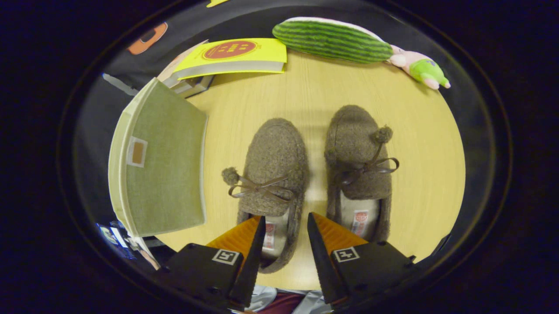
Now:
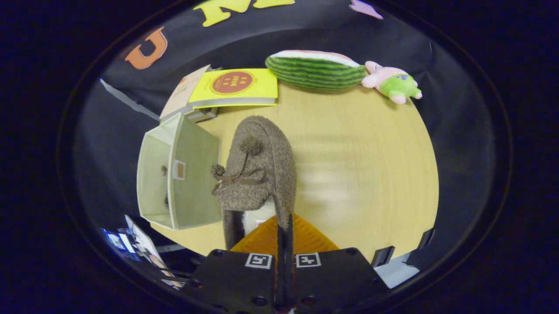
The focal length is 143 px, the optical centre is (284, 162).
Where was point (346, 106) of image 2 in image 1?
[374, 82]
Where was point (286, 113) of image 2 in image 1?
[297, 84]
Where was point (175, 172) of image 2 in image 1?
[130, 155]
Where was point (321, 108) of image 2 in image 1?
[343, 79]
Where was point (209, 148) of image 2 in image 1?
[190, 124]
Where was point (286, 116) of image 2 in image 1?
[298, 85]
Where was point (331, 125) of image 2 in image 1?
[359, 101]
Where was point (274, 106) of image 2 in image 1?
[282, 74]
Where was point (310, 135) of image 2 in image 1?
[331, 110]
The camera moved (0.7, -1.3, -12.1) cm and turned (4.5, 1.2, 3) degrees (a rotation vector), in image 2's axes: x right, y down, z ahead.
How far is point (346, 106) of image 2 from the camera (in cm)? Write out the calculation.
Match in image 1: (374, 82)
Lens distortion: too large to triangulate
Depth by eye ≈ 37.7 cm
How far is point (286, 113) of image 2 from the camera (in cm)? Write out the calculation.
Match in image 1: (297, 84)
Lens distortion: too large to triangulate
Depth by eye ≈ 40.3 cm
